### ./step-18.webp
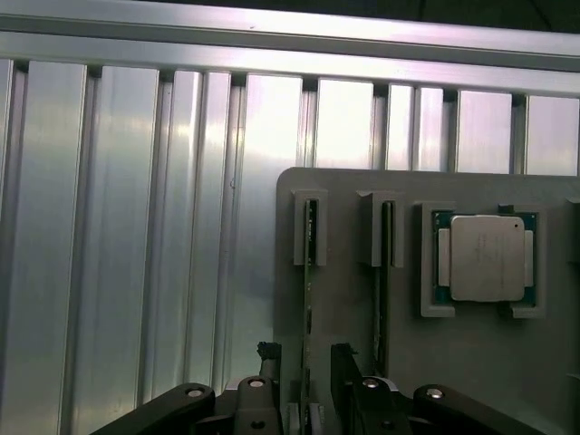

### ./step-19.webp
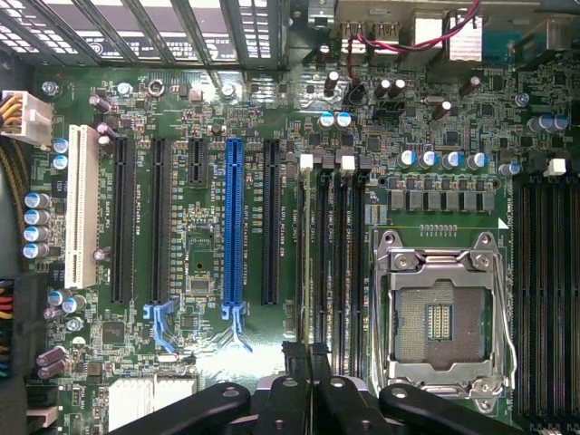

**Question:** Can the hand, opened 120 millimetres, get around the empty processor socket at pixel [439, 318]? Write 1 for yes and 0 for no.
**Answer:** 1

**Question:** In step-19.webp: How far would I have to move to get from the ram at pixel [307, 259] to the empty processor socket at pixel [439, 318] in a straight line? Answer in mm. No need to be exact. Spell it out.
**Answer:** Eighty-three millimetres

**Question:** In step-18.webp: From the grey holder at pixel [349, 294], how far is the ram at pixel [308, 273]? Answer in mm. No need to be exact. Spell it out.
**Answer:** Twenty-five millimetres

